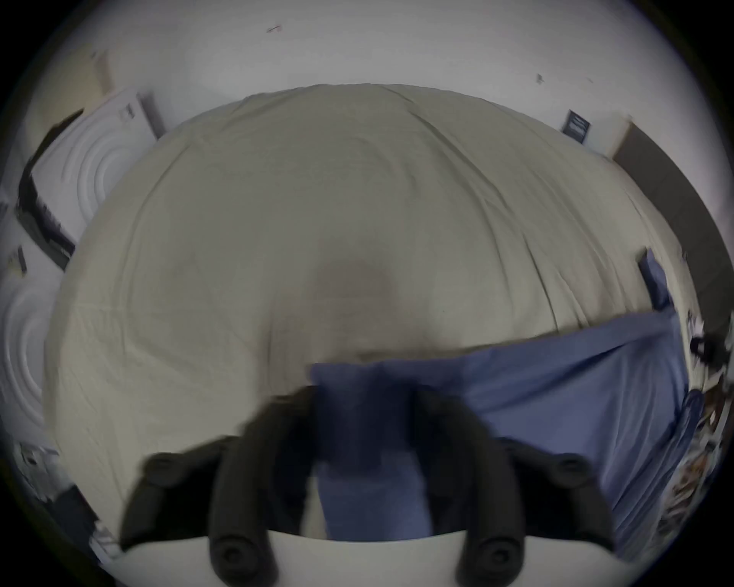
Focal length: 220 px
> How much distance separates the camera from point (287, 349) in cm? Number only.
12.2
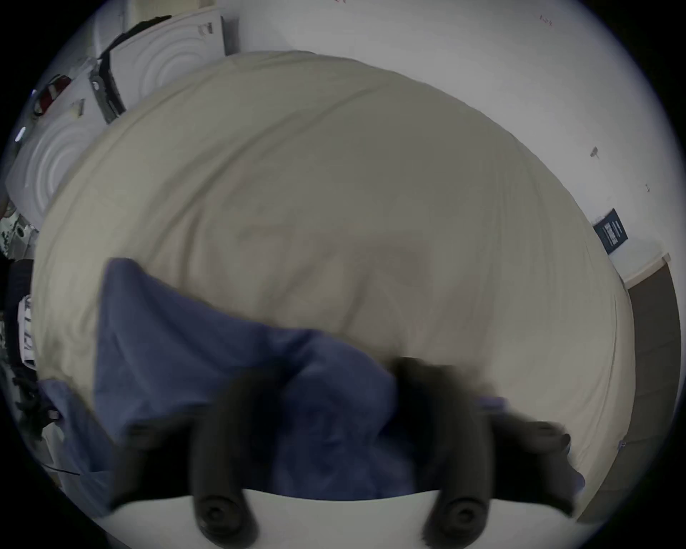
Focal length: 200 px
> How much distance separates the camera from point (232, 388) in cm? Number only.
6.9
